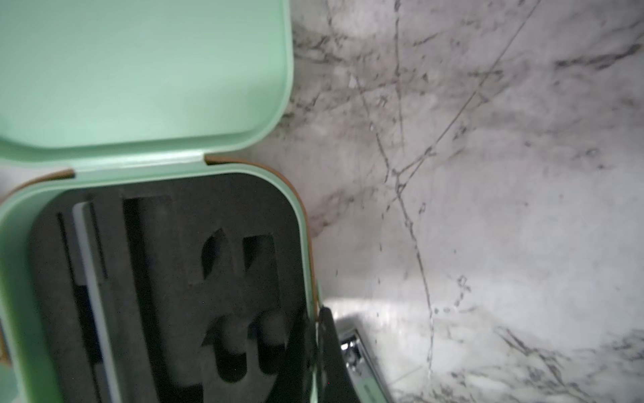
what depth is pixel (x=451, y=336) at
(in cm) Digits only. 11.0
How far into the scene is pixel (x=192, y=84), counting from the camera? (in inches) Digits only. 2.7
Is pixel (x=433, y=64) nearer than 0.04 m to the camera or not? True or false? False.
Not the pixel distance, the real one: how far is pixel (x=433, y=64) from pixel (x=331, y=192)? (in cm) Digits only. 6.7
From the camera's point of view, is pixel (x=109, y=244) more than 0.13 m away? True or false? False.
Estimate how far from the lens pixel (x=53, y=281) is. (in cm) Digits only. 8.3
